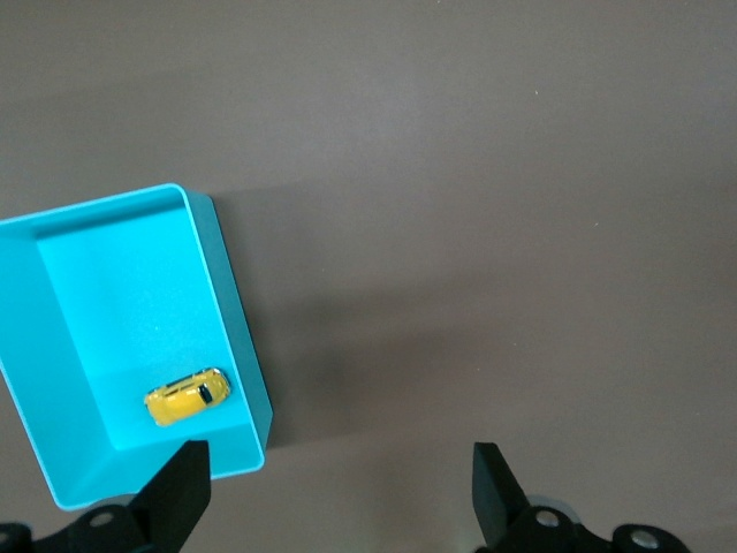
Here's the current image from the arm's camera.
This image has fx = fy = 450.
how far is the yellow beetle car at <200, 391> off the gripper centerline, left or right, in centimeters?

19.2 cm left

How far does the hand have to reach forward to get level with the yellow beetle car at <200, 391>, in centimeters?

35.3 cm

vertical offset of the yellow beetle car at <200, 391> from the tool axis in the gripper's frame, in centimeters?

9.8 cm down

